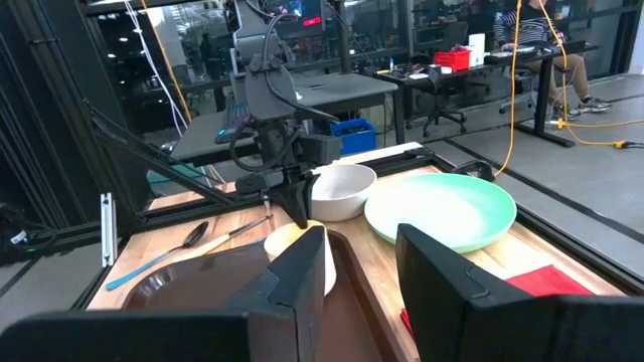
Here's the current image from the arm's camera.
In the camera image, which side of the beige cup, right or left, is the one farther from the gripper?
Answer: left
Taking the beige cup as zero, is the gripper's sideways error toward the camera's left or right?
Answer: right
